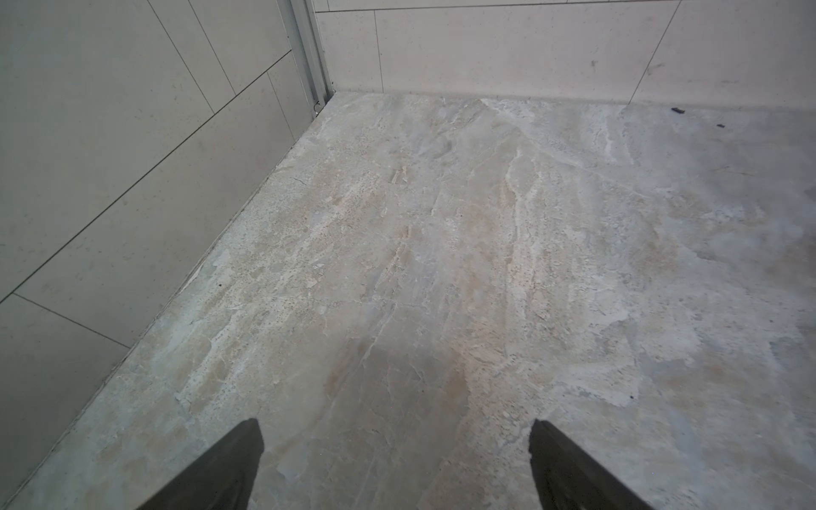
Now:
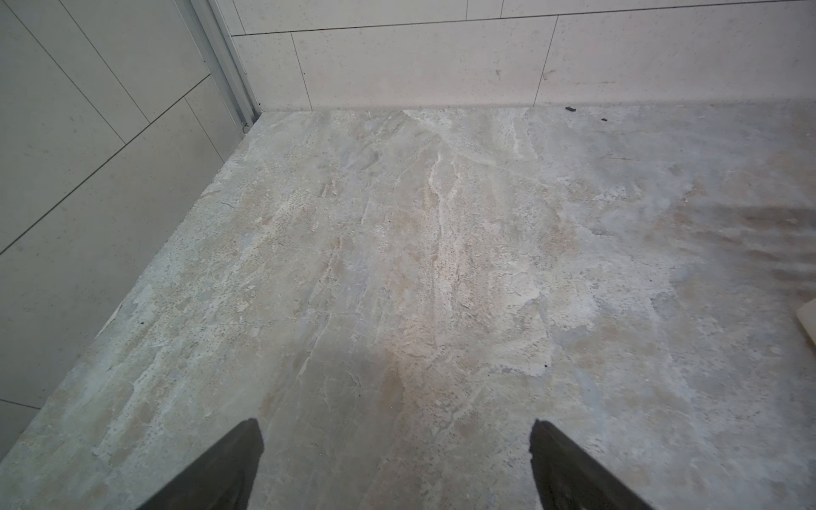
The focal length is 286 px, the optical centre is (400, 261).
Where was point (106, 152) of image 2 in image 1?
[199, 120]
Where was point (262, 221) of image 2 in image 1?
[332, 201]
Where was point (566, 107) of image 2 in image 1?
[673, 108]
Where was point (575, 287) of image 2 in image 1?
[672, 315]
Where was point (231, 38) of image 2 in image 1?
[315, 15]
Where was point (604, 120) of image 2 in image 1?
[721, 126]
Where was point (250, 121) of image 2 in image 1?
[322, 100]
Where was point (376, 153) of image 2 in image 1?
[450, 142]
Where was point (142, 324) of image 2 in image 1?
[219, 286]
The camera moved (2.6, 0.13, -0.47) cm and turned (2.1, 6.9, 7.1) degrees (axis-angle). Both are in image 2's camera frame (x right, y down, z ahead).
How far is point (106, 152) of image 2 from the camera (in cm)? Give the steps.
Same point in image 1: (199, 120)
Lens distortion: small, but non-square pixels can throw off triangulation
Depth ~ 26.0 cm
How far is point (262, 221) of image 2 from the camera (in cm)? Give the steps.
Same point in image 1: (332, 201)
Lens distortion: small
Corrected for the turn = (332, 201) rotated by (-2.1, -6.9, -7.1) degrees = (288, 221)
Parallax in x = 288 - 262 = 26 px
Pixels from centre = 288 - 400 = -112 px
Depth = (focal length * move right - pixels from centre * move ahead) / parallax = (286 * 2.6 - (-112) * (-0.47)) / 26 = (743.6 - 52.64) / 26 = 690.96 / 26 = 26.6 cm
